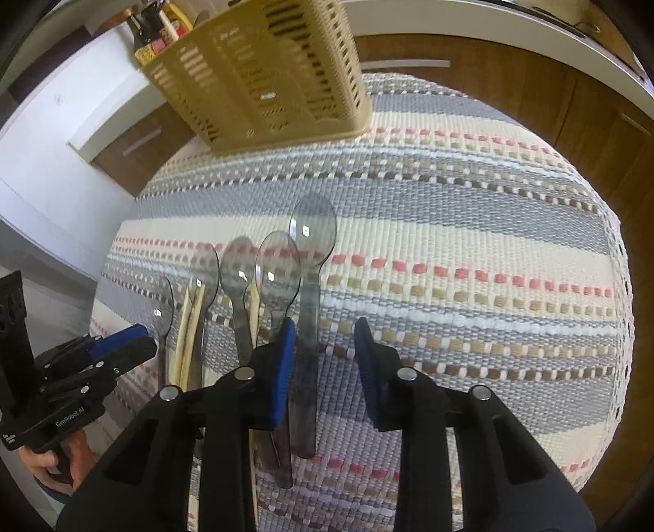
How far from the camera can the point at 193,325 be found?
17.2 centimetres

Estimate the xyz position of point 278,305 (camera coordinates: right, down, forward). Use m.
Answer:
(-0.033, 0.025, 0.165)

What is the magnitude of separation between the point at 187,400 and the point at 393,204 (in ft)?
0.542

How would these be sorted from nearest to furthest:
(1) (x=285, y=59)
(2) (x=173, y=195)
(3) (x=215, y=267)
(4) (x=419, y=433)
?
1. (4) (x=419, y=433)
2. (1) (x=285, y=59)
3. (3) (x=215, y=267)
4. (2) (x=173, y=195)

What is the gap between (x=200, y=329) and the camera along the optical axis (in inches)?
6.87

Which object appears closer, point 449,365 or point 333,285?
point 449,365

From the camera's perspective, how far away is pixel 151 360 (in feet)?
0.597

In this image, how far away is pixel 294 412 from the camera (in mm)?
136

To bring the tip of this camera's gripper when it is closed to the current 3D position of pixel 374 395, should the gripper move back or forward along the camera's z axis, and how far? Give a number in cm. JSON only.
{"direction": "back", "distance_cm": 5.5}

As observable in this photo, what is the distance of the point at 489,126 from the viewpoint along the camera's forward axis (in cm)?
16.8

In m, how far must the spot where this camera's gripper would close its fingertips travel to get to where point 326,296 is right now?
0.035

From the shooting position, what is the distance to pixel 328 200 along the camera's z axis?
0.185 meters

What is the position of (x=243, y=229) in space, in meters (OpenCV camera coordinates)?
(-0.070, -0.032, 0.200)

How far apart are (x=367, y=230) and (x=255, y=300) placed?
0.091 meters

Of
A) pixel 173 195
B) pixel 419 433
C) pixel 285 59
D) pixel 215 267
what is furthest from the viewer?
pixel 173 195

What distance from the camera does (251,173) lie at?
22.4 centimetres

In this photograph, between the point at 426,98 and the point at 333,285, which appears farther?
the point at 426,98

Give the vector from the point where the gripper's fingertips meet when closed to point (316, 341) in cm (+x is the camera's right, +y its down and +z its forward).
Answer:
(-0.7, 0.8, 2.0)

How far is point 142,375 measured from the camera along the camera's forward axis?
180 millimetres

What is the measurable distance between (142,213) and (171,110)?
193mm

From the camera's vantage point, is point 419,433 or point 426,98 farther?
point 426,98

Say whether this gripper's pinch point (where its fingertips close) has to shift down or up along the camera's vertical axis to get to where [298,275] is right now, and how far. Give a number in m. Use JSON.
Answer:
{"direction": "up", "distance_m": 0.031}

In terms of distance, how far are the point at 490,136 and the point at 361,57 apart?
0.195 m

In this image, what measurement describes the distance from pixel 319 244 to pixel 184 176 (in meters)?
0.224

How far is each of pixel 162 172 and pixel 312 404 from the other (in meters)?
0.370

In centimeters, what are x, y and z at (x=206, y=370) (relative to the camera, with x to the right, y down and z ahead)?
(-9.1, 7.8, 16.3)

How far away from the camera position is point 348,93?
0.165 meters
